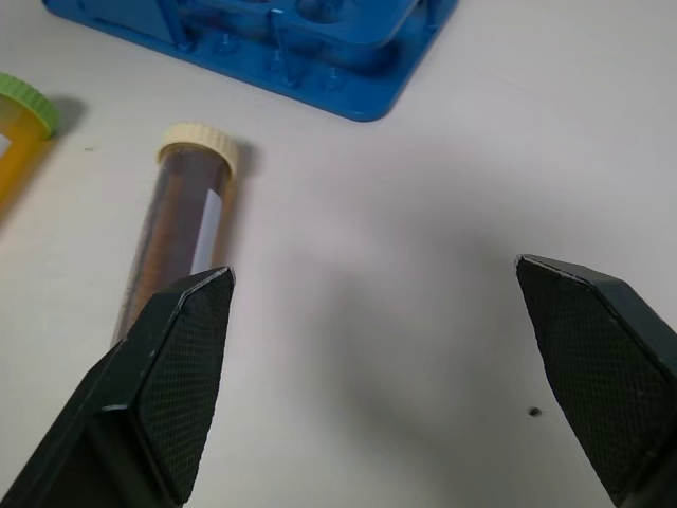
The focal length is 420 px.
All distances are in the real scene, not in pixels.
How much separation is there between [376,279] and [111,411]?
0.13m

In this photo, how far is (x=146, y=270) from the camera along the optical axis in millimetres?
156

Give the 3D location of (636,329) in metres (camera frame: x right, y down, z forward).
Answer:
(0.046, 0.012, 0.063)

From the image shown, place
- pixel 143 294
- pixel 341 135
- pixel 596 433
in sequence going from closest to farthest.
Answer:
pixel 596 433 → pixel 143 294 → pixel 341 135

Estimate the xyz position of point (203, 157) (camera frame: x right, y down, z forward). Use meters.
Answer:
(-0.055, -0.041, 0.178)

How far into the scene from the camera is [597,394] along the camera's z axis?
0.07m

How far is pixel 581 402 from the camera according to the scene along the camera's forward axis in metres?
0.07

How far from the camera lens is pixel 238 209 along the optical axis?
0.20m

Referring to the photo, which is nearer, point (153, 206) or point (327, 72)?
point (153, 206)

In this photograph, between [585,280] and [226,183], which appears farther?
[226,183]

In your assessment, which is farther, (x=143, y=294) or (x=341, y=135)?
(x=341, y=135)

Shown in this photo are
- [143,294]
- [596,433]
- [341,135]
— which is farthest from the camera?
[341,135]

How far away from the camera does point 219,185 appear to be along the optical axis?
0.18m

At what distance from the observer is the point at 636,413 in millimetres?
62

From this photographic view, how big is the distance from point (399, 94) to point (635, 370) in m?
0.19

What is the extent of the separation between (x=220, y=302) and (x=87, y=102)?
20.8cm

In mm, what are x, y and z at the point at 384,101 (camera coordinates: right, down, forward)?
(26, -79, 217)

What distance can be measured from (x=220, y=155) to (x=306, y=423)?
0.376 ft

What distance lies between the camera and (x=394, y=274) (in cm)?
17.4

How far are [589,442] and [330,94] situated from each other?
0.637ft

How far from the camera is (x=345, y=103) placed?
21.8cm

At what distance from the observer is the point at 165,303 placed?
72mm

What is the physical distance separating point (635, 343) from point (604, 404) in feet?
0.04
